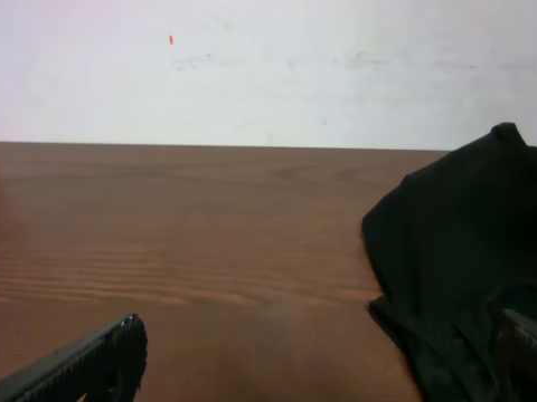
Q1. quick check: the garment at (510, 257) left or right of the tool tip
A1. right

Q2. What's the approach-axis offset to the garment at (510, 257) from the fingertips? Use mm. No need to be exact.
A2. 238

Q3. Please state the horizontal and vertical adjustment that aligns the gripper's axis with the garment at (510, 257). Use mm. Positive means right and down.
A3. [205, 143]

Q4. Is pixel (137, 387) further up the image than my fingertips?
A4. no

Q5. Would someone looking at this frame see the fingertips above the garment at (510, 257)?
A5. no

